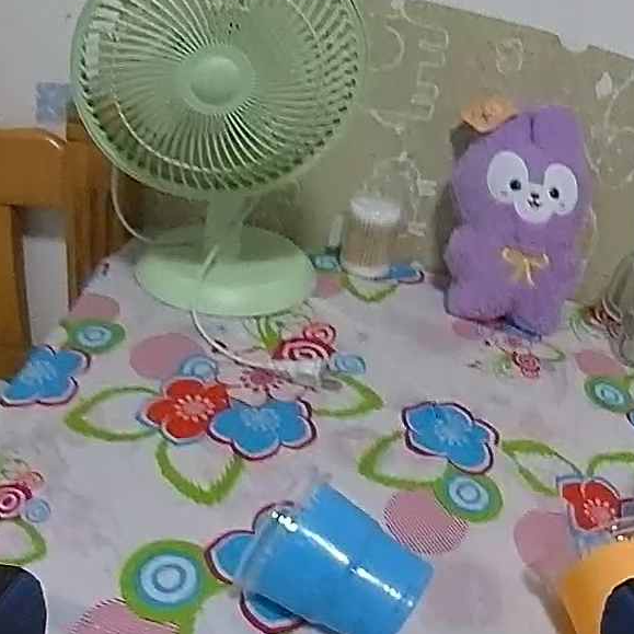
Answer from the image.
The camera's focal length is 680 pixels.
Direction check: does moving the small jar to the purple plush toy mean going left or right in the image?
(A) right
(B) left

A

Would you say the blue cup is narrower than 20 centimetres?
(A) Yes
(B) No

A

In the image, to move the blue cup to the green desk fan, is the direction down or up?
(A) down
(B) up

B

In the frame, is the green desk fan to the right or to the left of the blue cup?
(A) left
(B) right

A

With the green desk fan as the destination, does the small jar travel closer to the camera or farther from the camera?
(A) closer
(B) farther

A

Relative to the camera, is the blue cup closer or farther than the purple plush toy?
(A) farther
(B) closer

B

